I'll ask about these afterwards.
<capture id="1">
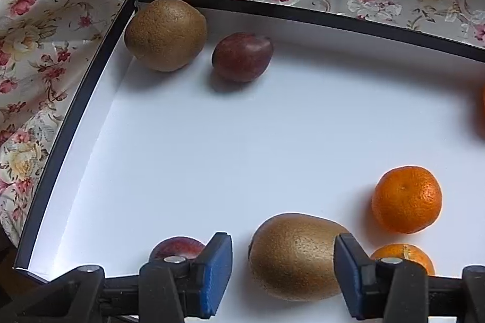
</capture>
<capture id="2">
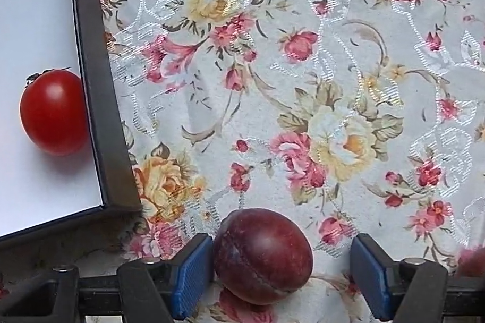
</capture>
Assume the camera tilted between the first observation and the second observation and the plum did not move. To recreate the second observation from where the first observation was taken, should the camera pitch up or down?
up
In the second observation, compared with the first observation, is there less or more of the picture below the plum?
less
